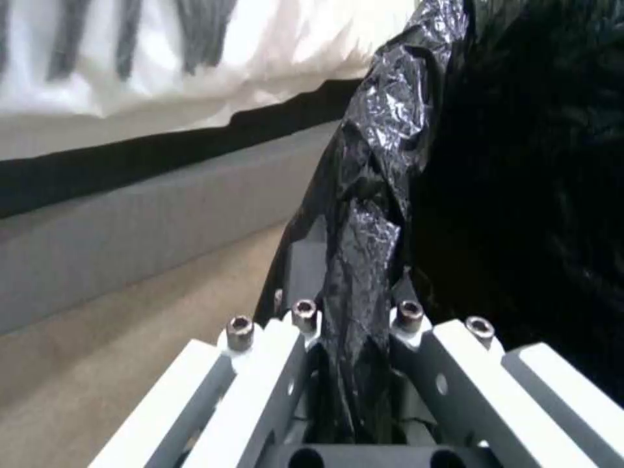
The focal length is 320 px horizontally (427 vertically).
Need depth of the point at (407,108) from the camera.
Relative to the camera, the point at (407,108) sits at a depth of 128 mm.

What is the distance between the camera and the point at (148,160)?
The point at (148,160) lies at roughly 436 mm from the camera.

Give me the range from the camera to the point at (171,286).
Looking through the camera, the point at (171,286) is about 588 mm away.

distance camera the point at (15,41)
From the viewpoint of this photo, the point at (15,41) is 241 mm away.

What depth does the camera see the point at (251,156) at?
The scene depth at the point at (251,156) is 615 mm.

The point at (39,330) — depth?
The depth of the point at (39,330) is 455 mm.

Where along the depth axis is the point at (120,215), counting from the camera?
The estimated depth of the point at (120,215) from the camera is 436 mm.

